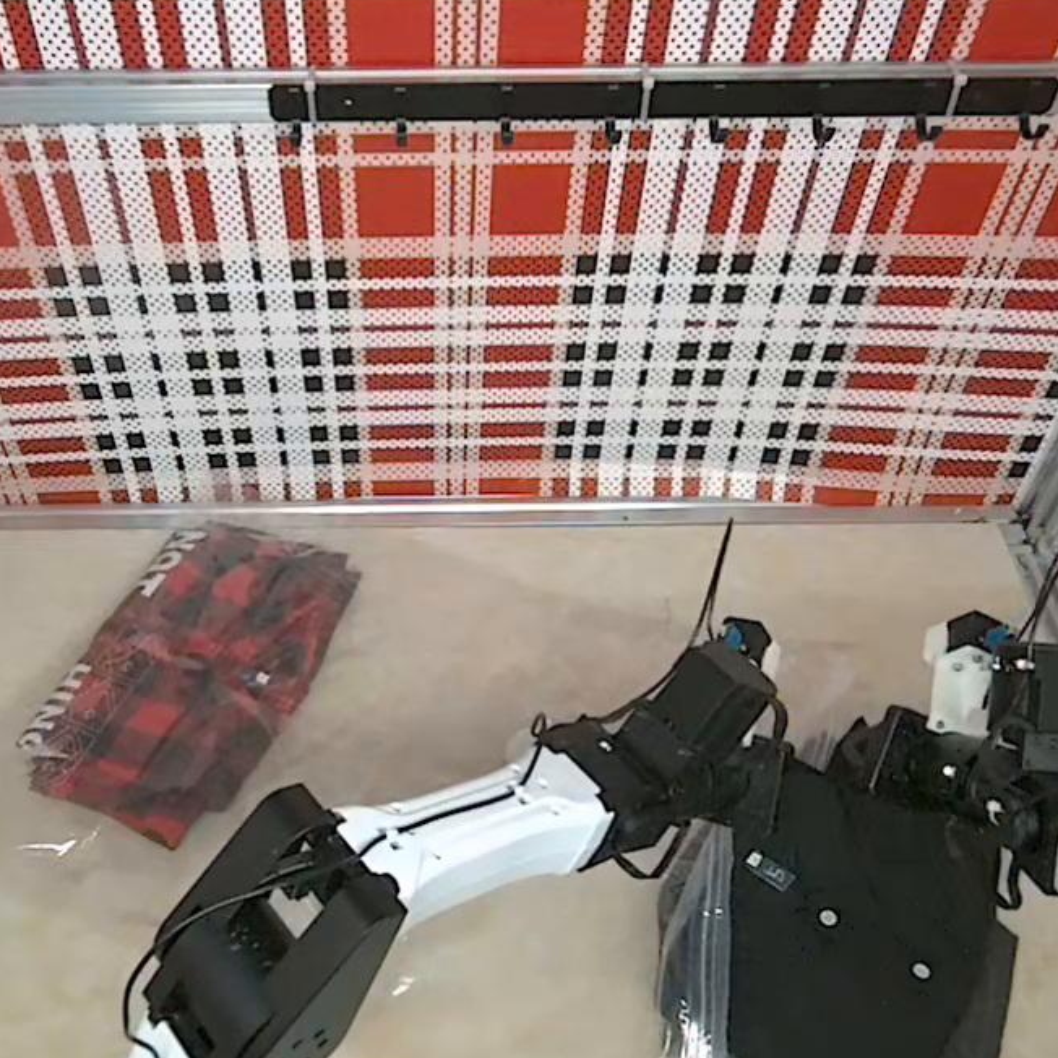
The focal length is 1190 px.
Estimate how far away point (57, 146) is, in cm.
96.5
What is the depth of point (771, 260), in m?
1.069
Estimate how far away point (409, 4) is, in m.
0.866
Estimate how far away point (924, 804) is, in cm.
81.6
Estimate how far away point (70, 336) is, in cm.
112.0
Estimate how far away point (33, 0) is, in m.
0.877
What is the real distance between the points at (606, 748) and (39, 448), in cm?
75.7
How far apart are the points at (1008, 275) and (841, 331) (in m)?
0.148
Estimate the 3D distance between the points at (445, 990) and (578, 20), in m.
0.740
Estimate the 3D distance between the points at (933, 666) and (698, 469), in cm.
47.3
